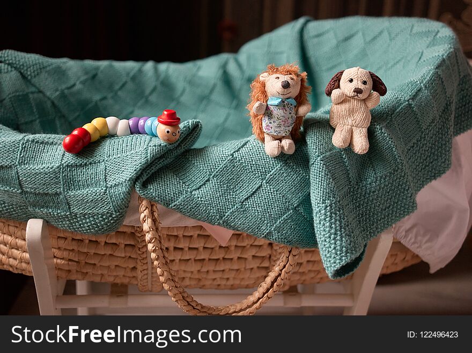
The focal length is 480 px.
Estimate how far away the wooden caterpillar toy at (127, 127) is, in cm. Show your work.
Edge pixels: (63, 138), (180, 126)
Physical size ~ 20.0 cm
Size in the image = sqrt((180 - 63)**2 + (138 - 126)**2) = 118 px
Depth = focal length * physical size / size in the image = 480 * 20.0 / 118 = 81.4 cm
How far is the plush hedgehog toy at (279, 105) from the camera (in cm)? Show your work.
Edge pixels: (274, 64), (274, 157)
Physical size ~ 15.1 cm
Size in the image = 157 - 64 = 93 px
Depth = focal length * physical size / size in the image = 480 * 15.1 / 93 = 77.9 cm
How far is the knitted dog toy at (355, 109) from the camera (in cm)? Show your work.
Edge pixels: (358, 67), (358, 154)
Physical size ~ 14.6 cm
Size in the image = 154 - 67 = 87 px
Depth = focal length * physical size / size in the image = 480 * 14.6 / 87 = 80.6 cm
